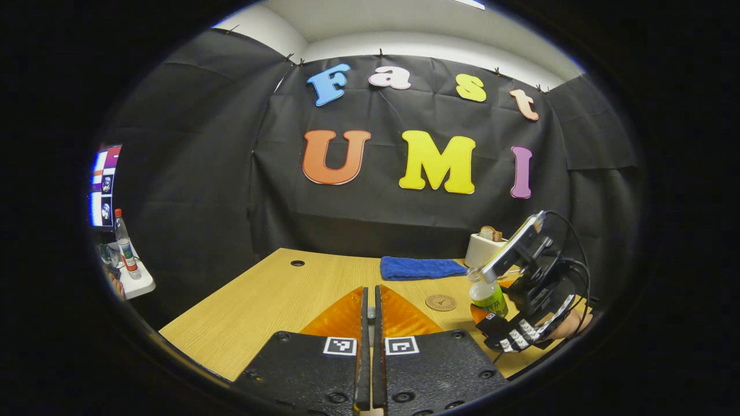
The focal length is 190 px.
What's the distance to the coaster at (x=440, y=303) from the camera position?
41.1 cm
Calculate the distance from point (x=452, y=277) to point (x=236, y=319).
66.8 cm
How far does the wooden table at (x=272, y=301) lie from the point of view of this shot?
35.0 cm
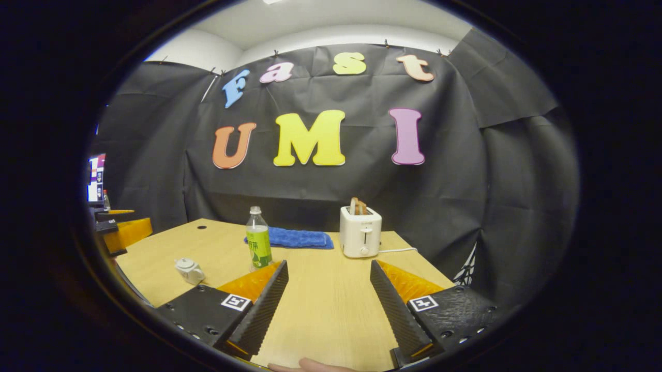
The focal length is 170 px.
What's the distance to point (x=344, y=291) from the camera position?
30.4 cm
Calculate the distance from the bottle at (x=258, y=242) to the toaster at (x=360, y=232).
28.1 cm
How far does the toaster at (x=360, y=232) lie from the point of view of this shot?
46.0 cm
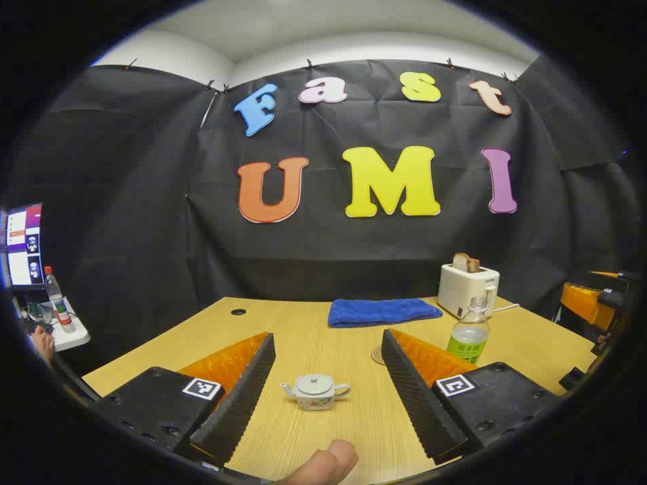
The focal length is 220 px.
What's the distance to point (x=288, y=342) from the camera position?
46.4 cm
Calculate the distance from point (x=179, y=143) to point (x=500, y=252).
147.9 cm
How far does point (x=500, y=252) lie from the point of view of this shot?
59.9 cm
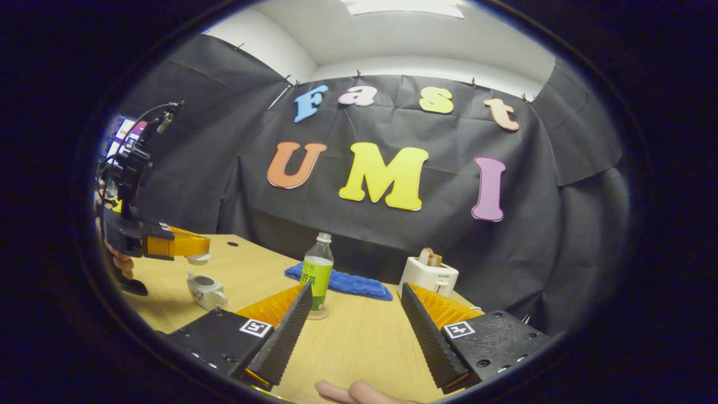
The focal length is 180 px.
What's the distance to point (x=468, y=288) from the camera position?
53.8 cm
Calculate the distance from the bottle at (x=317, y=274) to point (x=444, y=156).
67.8 cm
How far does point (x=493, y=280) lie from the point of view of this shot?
50.4 cm
